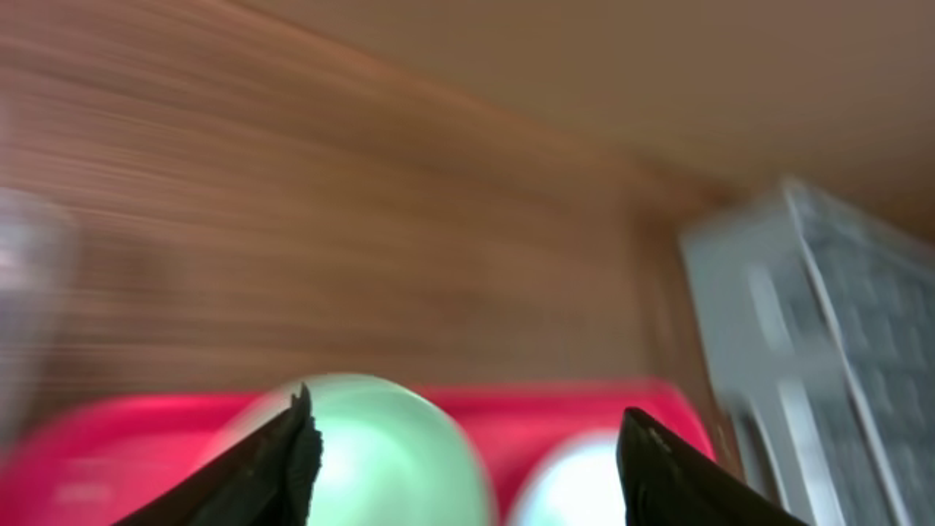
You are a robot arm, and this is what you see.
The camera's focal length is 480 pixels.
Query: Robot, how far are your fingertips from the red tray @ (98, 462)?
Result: 7.3 inches
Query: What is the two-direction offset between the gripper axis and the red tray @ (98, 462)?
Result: left: 6.0 inches and down: 3.4 inches
